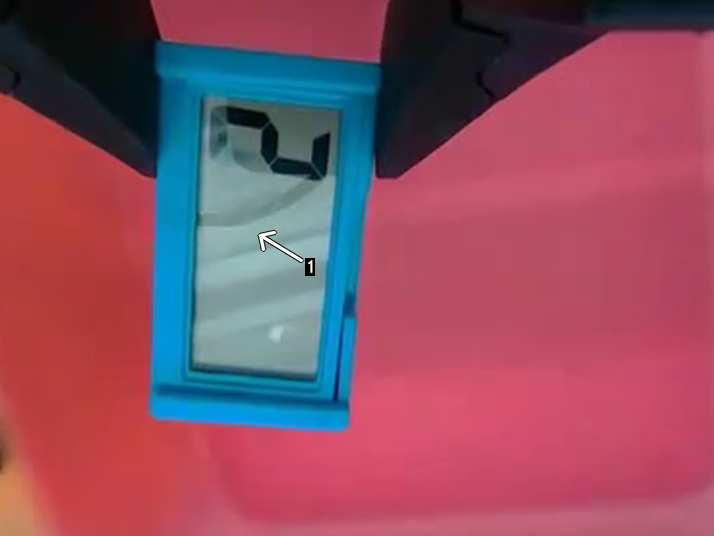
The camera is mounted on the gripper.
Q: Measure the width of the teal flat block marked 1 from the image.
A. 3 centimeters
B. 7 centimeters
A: A
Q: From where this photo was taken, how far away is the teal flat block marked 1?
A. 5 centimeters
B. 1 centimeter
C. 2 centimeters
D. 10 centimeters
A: D
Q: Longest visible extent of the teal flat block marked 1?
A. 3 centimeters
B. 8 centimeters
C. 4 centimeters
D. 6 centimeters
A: D
